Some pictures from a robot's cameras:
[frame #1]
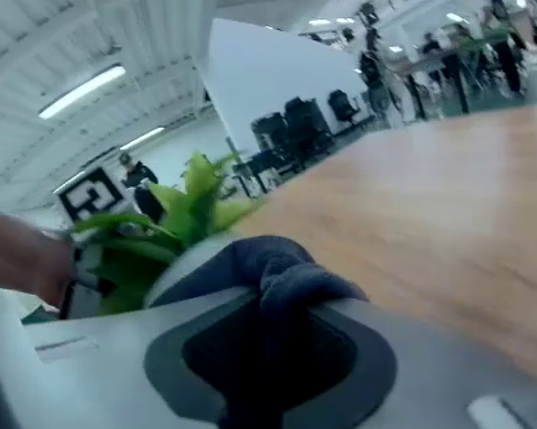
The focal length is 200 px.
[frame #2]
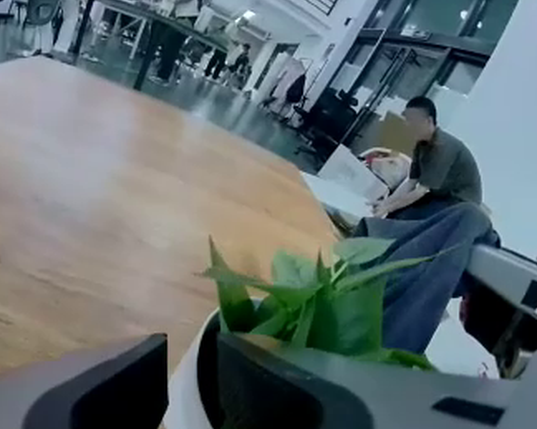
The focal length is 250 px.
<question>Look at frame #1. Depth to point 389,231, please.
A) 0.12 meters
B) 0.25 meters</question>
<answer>B</answer>
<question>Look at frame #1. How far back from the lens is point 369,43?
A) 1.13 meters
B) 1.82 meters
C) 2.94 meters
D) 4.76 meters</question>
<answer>B</answer>
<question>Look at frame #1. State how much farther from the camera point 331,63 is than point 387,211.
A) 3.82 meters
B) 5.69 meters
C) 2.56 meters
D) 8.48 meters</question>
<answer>A</answer>
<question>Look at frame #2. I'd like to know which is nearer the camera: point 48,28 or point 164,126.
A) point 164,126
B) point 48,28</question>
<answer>A</answer>
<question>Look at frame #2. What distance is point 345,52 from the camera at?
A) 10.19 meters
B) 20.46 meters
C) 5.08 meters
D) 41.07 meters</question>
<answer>C</answer>
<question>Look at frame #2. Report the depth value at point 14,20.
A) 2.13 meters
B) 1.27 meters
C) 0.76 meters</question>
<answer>A</answer>
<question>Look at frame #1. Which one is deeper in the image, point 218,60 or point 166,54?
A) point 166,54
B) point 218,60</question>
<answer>B</answer>
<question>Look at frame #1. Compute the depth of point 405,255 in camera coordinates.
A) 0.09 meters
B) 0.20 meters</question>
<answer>B</answer>
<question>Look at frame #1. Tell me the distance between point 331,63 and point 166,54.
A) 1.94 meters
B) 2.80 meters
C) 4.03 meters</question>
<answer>C</answer>
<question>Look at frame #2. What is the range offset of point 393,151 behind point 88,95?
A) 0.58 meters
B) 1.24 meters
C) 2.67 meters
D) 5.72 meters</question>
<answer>C</answer>
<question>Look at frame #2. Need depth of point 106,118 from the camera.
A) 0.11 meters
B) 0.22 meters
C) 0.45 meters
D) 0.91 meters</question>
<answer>C</answer>
